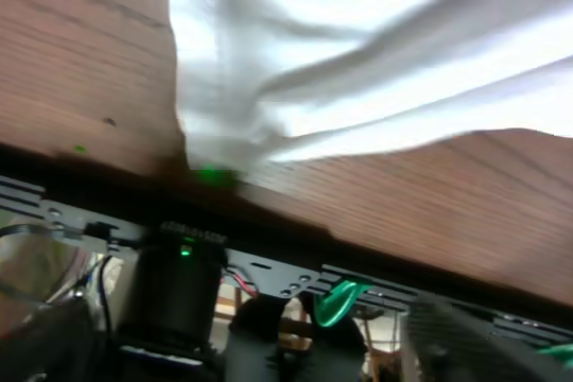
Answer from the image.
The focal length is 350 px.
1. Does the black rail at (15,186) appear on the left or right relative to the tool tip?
left
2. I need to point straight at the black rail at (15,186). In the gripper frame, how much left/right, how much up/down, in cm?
16 to the left, 3 down
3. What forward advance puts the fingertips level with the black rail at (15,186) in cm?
14
